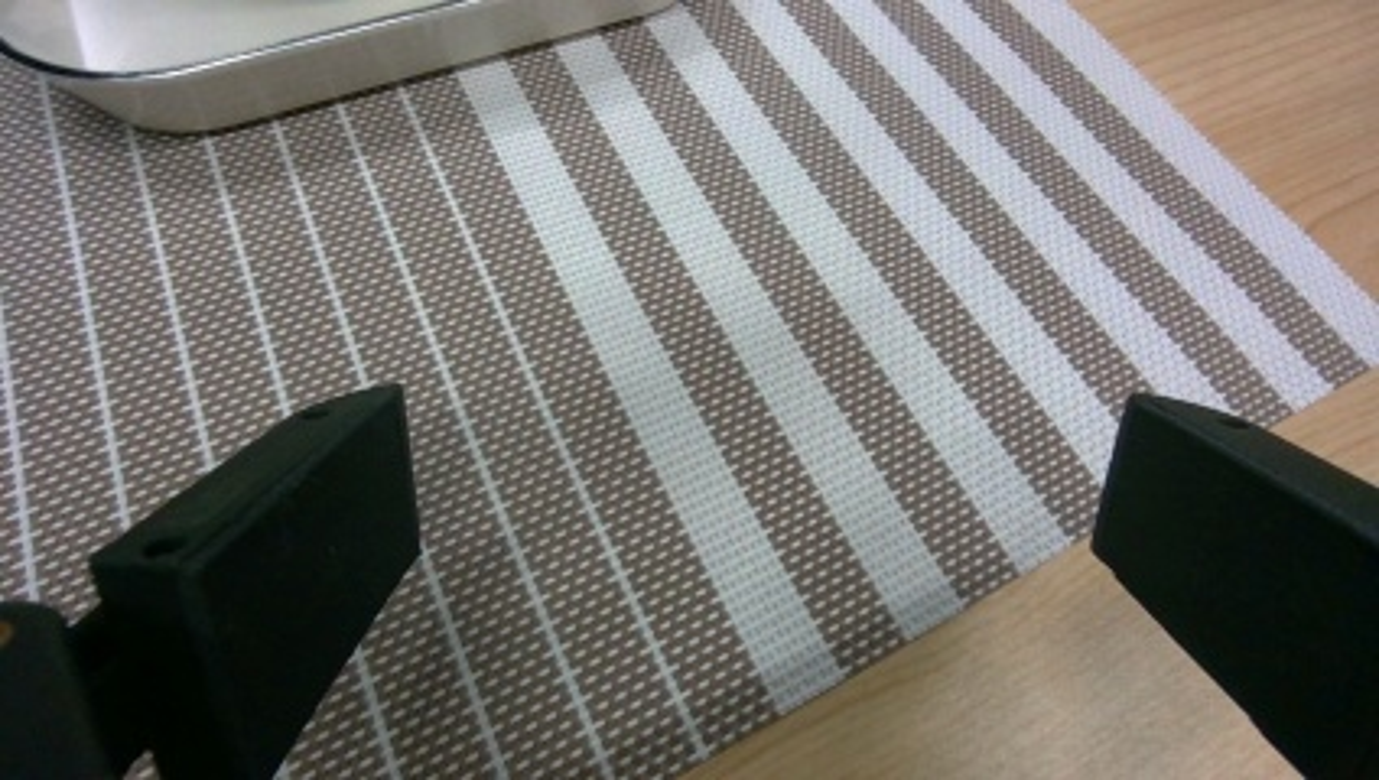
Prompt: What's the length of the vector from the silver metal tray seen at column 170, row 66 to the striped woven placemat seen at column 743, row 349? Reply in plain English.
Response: Best guess: 110mm.

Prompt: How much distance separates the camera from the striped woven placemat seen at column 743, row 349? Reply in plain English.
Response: I'd say 128mm.

